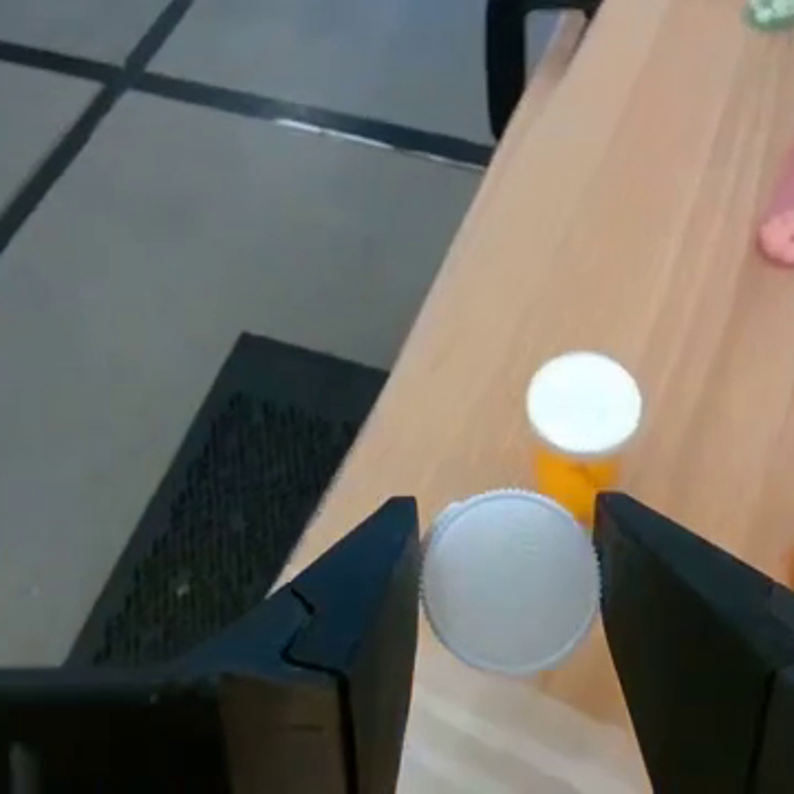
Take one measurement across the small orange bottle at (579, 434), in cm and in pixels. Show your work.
Real span: about 2.2 cm
Edge pixels: (530, 416), (621, 449)
Apparent span = sqrt((621 - 530)^2 + (449 - 416)^2) = 97 px
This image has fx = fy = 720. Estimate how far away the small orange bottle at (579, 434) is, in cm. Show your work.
Depth = focal length * real span / apparent span = 720 * 2.2 / 97 = 16.3 cm
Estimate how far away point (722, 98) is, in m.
0.286
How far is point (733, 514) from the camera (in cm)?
21.3
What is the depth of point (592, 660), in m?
0.200
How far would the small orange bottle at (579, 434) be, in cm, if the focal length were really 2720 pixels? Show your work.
Depth = focal length * real span / apparent span = 2720 * 2.2 / 97 = 61.7 cm
